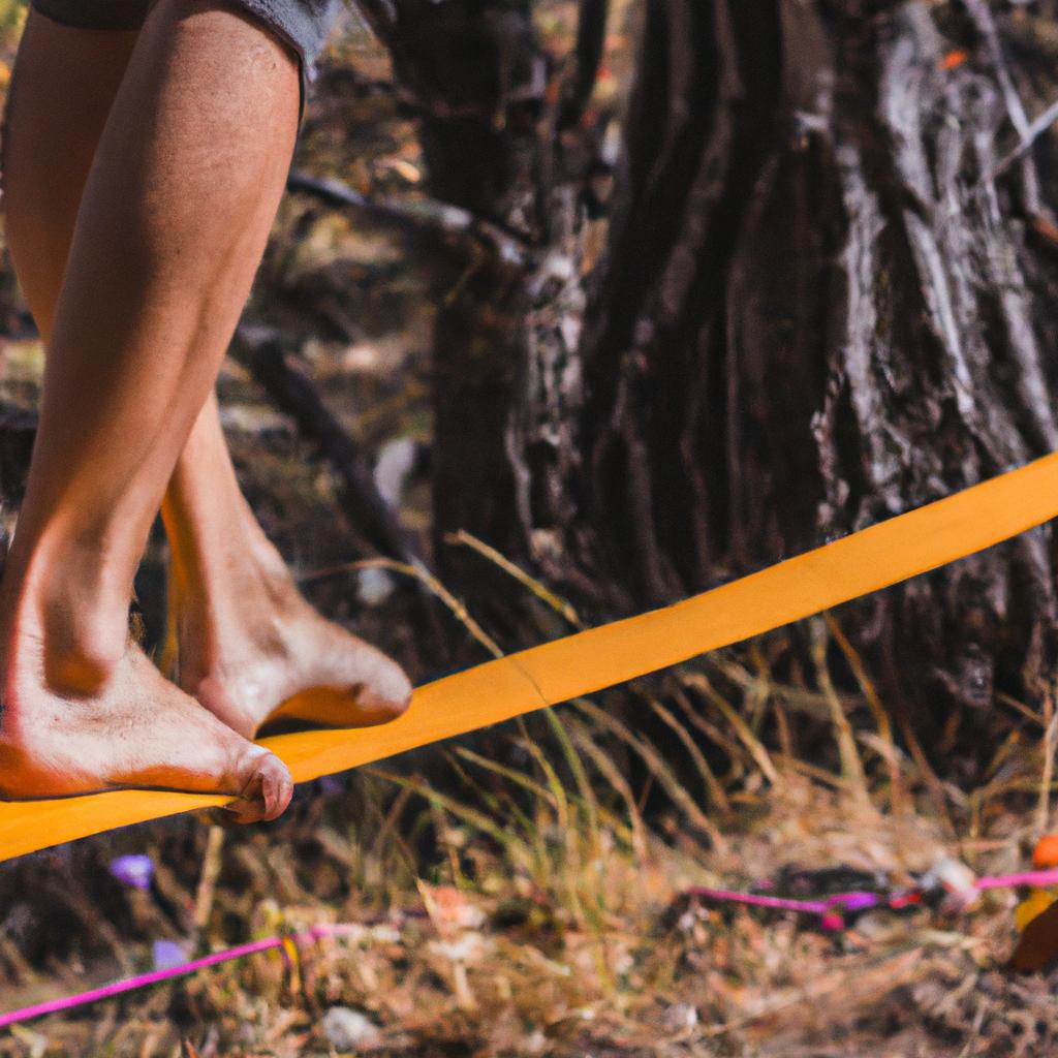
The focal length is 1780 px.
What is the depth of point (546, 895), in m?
1.652
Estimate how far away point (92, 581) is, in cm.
134.0
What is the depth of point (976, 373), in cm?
181.7
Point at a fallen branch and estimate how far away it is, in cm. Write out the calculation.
Position in the image: (417, 217)
Opposite edges: (287, 179), (530, 249)
Size in the image = √((530 - 287)² + (249 - 179)²) = 253 px
Physical size ≈ 28.0 cm
Depth = focal length · physical size / size in the image = 1780 · 28.0 / 253 = 197.0 cm
